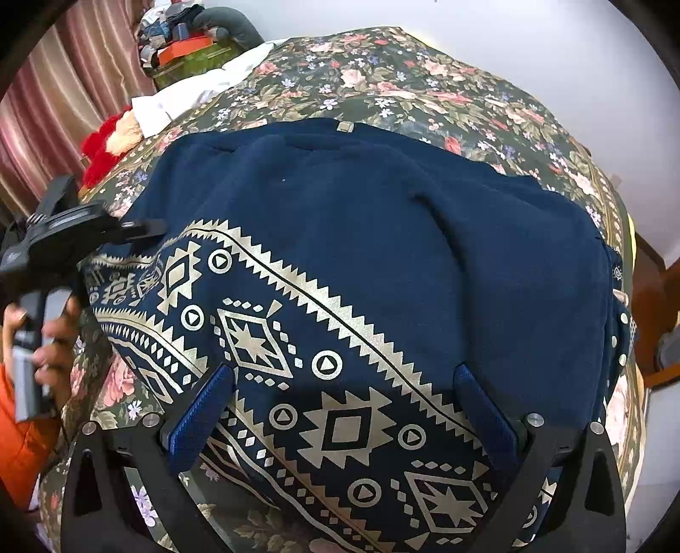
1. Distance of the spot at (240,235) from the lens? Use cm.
Depth: 13.5 centimeters.
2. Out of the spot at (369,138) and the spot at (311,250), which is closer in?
The spot at (311,250) sits closer.
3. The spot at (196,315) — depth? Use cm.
That's 11.6 centimeters.
